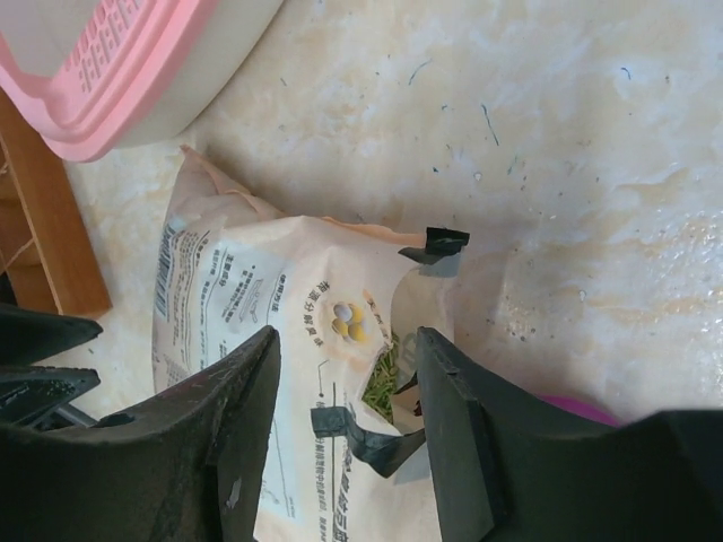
(1) Is the camera closer to the spot at <670, 295> than to the spot at <201, 237>?
Solution: yes
(2) distance from camera to the spot at <63, 226>?
Solution: 45.4 centimeters
(3) How far does the spot at <523, 165> lie from the point of view of this shot?
Solution: 23.4 centimeters
(4) What is the depth value of the spot at <275, 204>?
Solution: 32.8 centimeters
(5) Measure the spot at <198, 400> to the spot at <523, 165>, straight line.
Solution: 20.8 centimeters
(6) Tell me how far into the scene the spot at <198, 400> sits, measured from the camera.
Solution: 8.4 centimeters
